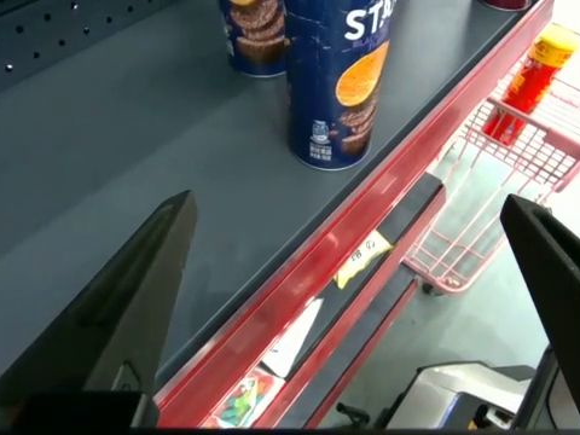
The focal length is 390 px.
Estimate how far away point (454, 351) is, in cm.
121.6
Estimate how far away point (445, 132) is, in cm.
37.9
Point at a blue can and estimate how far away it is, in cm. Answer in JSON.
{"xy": [337, 29], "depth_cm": 21.6}
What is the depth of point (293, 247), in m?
0.272
